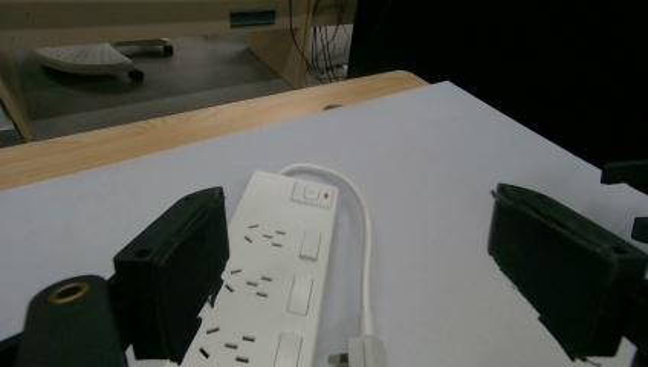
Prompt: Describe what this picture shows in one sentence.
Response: A white power strip with its cable and plug lies on a pale-covered table between the two black jaws of a gripper.

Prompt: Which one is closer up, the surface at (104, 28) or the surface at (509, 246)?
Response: Of the surface at (509, 246) and the surface at (104, 28), the one nearer the lens is the surface at (509, 246).

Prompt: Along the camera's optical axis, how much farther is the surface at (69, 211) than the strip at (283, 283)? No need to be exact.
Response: Compared with the strip at (283, 283), the surface at (69, 211) is farther from the lens by 0.04 metres.

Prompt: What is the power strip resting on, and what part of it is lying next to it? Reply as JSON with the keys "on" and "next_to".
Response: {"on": "table with a pale covering", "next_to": "its white cable and plug"}

